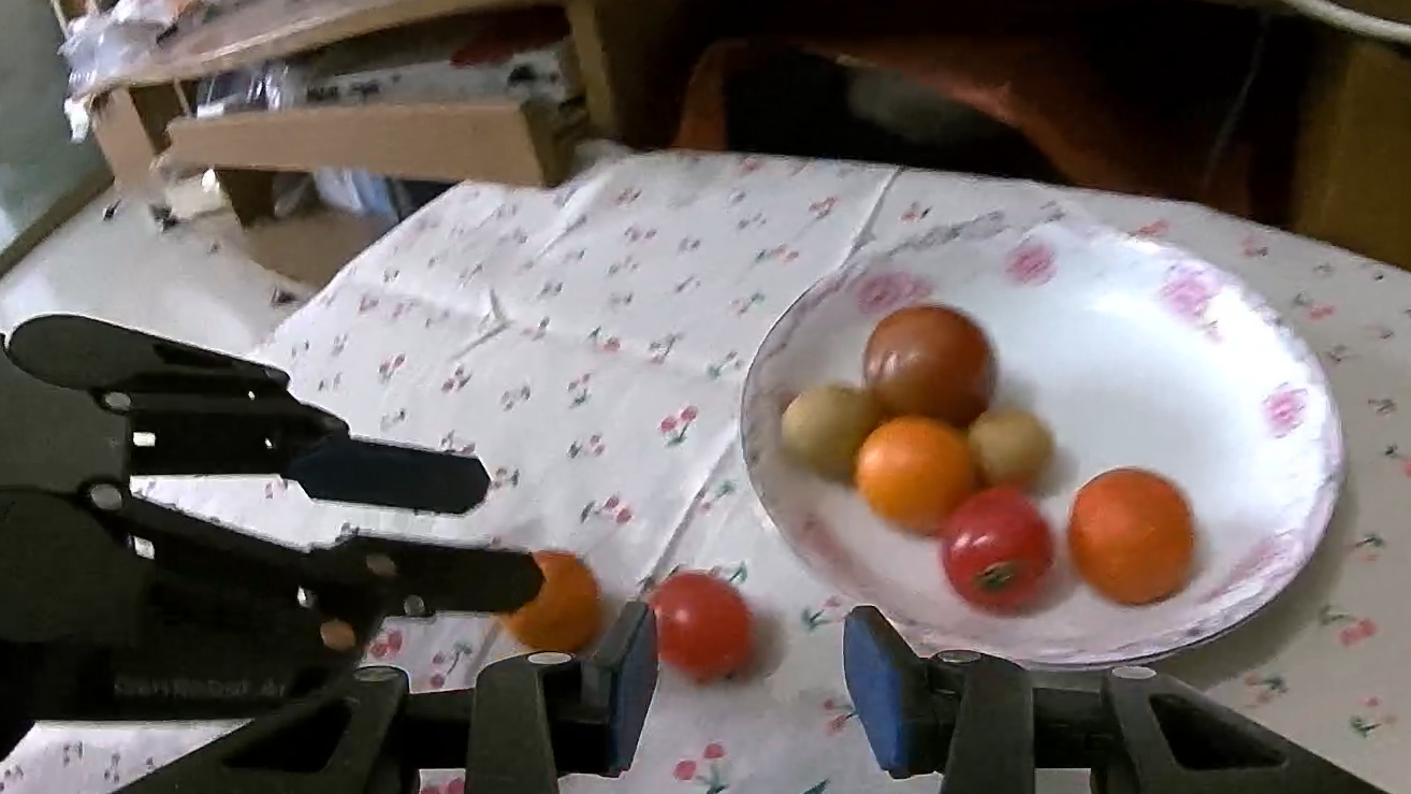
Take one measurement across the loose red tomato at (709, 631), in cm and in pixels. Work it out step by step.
Real size ≈ 3.0 cm
Edges: (697, 571), (719, 681)
Apparent size = √((719 - 697)² + (681 - 571)²) = 112 px
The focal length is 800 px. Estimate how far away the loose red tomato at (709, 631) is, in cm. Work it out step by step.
Distance = focal length · real size / apparent size = 800 · 3.0 / 112 = 21.4 cm
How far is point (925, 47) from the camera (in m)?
0.405
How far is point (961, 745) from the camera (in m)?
0.075
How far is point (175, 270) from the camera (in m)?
1.230
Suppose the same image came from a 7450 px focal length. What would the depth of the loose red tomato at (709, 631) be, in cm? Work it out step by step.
Distance = focal length · real size / apparent size = 7450 · 3.0 / 112 = 199.6 cm
